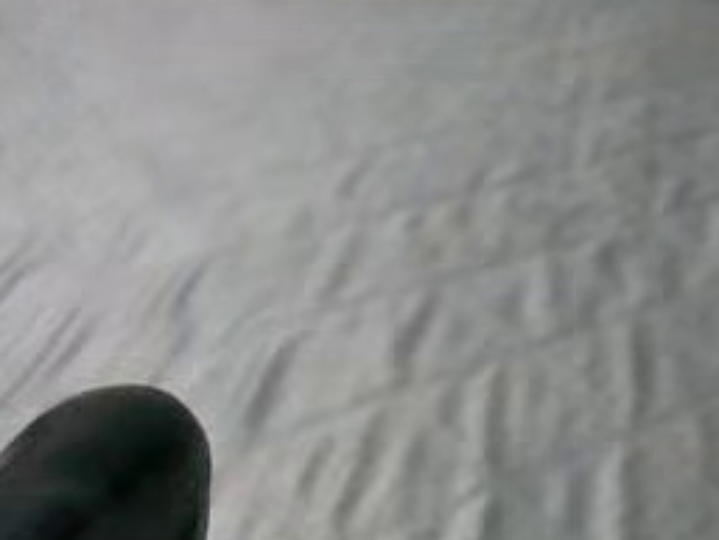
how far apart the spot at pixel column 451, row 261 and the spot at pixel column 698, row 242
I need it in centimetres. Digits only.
18.7
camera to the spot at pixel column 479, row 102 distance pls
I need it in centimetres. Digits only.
102.7
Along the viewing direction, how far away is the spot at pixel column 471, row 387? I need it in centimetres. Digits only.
67.8
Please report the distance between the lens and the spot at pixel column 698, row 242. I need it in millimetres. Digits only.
827
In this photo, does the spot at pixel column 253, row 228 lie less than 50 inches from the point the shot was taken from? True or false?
true
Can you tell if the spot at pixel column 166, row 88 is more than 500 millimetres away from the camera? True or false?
true
